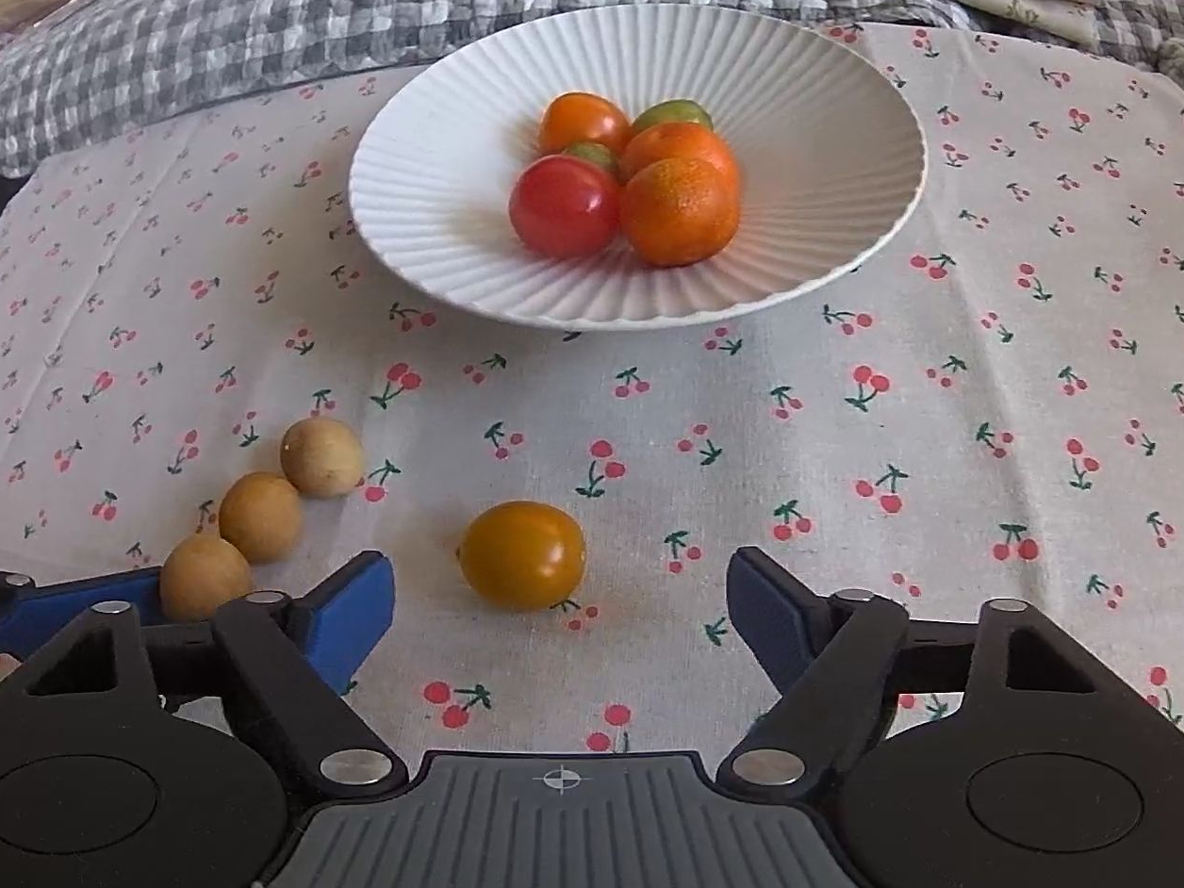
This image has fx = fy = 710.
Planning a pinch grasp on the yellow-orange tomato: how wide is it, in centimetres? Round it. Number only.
3

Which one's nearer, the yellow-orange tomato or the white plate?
yellow-orange tomato

